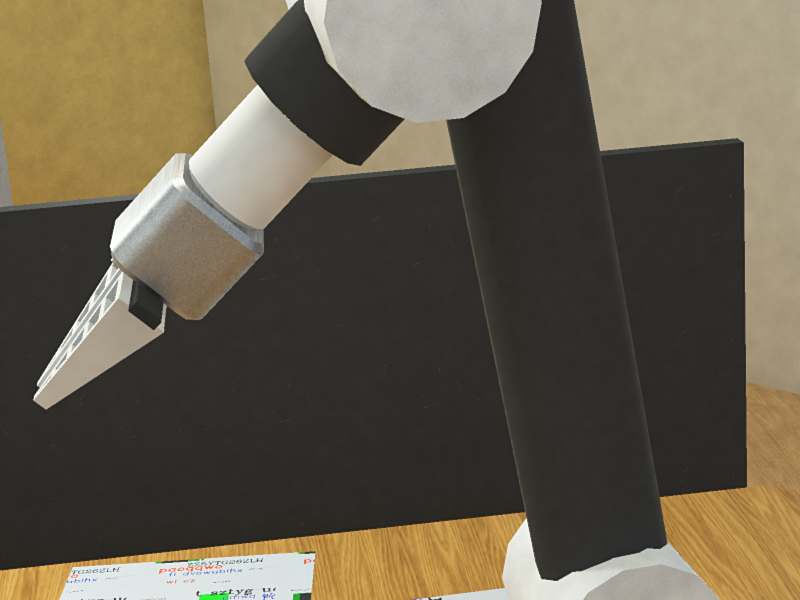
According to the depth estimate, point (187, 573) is 5 feet from the camera.
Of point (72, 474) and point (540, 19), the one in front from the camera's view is point (540, 19).
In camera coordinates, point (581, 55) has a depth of 3 feet.
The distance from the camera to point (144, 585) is 5 feet.
